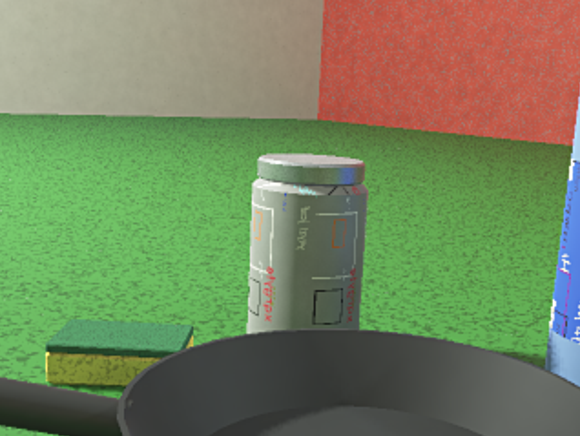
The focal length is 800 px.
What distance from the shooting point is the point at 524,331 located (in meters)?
0.668

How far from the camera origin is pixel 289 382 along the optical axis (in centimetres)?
47.7

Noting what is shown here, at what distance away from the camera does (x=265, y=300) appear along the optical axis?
1.828 ft

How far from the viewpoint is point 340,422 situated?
455mm

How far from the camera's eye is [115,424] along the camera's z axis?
0.363 meters

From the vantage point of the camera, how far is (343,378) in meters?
0.485

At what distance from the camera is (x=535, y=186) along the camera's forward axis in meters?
1.777

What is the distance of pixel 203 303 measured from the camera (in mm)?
707

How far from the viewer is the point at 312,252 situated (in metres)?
0.540
